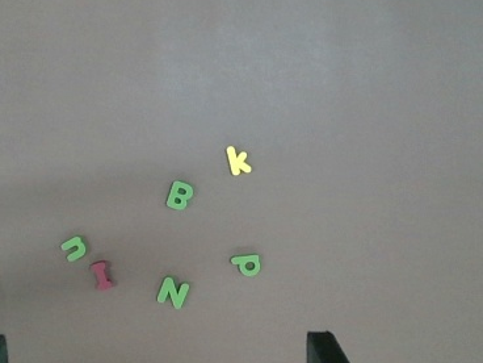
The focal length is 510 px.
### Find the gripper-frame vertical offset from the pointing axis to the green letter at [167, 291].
145 mm down.

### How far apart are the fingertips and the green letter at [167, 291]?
434 mm.

